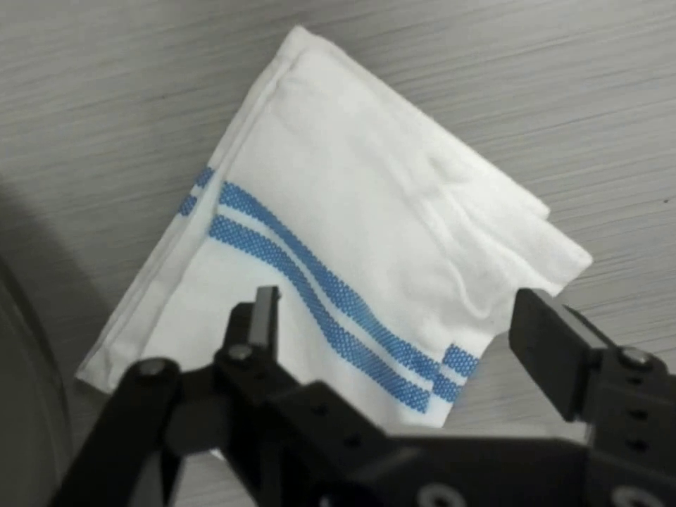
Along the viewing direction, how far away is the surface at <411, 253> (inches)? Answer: Around 9.0 inches
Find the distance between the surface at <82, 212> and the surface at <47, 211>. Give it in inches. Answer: Around 0.6 inches
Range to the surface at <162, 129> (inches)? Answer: Around 8.5 inches
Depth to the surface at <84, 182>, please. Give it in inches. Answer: Around 8.6 inches
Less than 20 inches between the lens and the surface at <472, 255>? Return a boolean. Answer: True
